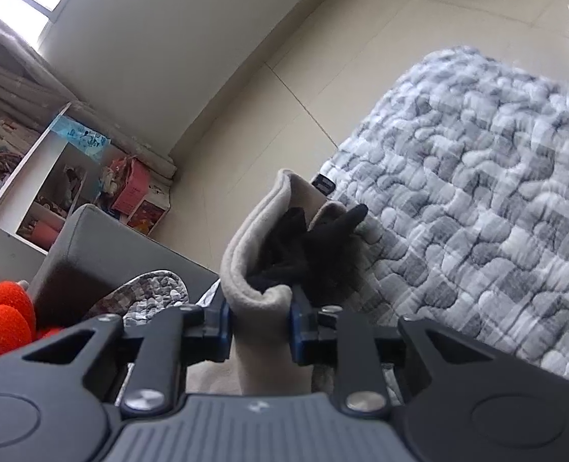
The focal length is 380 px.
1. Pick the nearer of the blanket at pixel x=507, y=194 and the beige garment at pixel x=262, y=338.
The beige garment.
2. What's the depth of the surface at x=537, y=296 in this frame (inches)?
6.1in.
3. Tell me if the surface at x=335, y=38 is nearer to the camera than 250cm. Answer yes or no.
Yes.
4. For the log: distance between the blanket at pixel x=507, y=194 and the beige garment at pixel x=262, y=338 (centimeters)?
16.5cm.
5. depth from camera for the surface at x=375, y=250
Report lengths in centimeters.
25.2cm.
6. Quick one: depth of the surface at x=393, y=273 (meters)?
0.233m.
